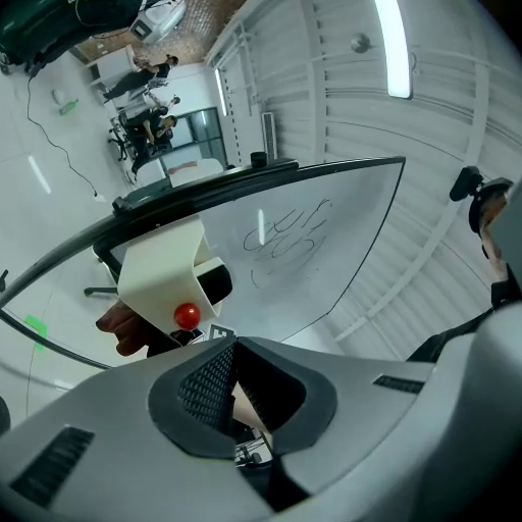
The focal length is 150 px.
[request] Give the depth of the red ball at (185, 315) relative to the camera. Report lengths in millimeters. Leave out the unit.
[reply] 160
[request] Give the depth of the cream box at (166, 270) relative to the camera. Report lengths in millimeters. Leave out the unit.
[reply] 144
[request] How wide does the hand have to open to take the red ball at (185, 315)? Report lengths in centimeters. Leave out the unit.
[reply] 2.9
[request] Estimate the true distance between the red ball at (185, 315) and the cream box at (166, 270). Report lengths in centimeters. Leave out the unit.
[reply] 5.5
